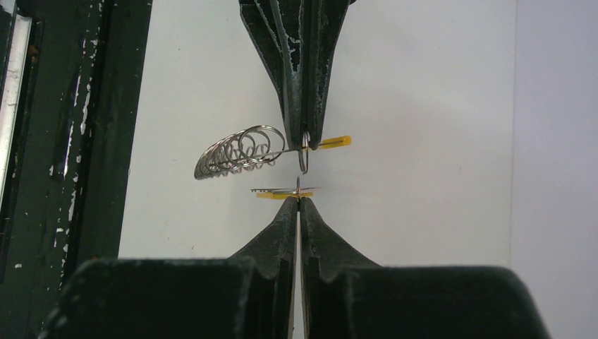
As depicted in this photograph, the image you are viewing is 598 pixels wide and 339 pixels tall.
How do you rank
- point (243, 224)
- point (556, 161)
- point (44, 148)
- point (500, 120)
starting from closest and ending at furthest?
1. point (44, 148)
2. point (243, 224)
3. point (556, 161)
4. point (500, 120)

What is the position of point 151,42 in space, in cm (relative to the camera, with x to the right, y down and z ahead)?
(-15.5, -13.2, 31.1)

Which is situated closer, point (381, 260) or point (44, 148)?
point (44, 148)

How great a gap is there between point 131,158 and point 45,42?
12.2 centimetres

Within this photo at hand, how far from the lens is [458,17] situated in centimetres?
56.6

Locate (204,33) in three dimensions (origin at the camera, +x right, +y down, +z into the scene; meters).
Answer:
(-0.109, -0.152, 0.337)

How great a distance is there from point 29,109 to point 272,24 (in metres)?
0.259

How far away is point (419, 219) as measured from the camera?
0.494m

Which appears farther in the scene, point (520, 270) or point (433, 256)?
point (520, 270)

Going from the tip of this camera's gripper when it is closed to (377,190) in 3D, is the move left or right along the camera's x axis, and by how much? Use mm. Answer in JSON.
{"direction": "right", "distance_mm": 115}

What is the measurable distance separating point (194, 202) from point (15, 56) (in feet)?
0.644

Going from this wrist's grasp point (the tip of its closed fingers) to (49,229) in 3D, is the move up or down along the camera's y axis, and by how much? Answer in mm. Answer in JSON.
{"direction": "down", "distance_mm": 35}

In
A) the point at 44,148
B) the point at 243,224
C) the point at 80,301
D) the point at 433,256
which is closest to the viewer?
the point at 80,301

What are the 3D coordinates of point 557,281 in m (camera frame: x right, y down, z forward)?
(0.466, 0.204, 0.547)

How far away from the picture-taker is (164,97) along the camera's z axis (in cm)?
31.5

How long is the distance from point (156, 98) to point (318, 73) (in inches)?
9.94

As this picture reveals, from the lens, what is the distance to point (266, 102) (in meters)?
0.370

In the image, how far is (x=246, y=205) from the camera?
354 millimetres

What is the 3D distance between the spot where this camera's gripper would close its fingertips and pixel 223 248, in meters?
0.219

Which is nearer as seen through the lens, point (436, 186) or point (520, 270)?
point (436, 186)

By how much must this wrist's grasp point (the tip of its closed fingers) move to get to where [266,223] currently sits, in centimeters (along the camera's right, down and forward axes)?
(-4.0, 4.8, 21.5)

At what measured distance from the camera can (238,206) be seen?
34.9 centimetres

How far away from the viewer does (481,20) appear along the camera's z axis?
1.971ft

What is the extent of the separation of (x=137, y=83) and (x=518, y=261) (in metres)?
0.728

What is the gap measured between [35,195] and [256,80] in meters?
0.243

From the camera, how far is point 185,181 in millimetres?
322

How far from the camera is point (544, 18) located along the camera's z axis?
618 millimetres
